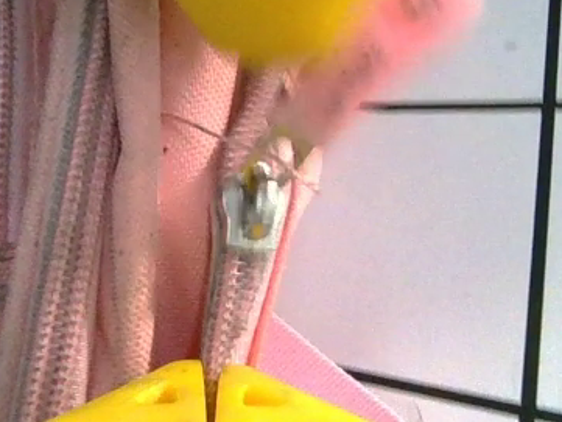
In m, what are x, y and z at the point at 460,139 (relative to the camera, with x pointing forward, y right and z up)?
(0.226, 0.062, 0.026)

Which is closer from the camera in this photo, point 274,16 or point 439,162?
point 274,16

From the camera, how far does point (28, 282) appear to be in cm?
9.6

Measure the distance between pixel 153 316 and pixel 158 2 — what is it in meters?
0.050

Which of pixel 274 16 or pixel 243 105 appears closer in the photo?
pixel 274 16

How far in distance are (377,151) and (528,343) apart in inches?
3.22

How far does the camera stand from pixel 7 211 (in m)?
0.110

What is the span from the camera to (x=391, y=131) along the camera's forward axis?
236 mm

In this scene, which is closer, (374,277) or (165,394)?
(165,394)

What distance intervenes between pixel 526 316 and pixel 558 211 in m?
0.035

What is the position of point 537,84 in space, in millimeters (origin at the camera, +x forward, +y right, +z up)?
(223, 87, 44)

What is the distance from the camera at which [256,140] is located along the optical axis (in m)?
0.100

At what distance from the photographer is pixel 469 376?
197 millimetres

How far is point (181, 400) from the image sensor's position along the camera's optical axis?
80mm

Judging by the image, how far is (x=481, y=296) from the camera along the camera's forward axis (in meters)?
0.204

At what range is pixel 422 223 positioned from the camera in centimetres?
21.9

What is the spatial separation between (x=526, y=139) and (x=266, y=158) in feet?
0.474
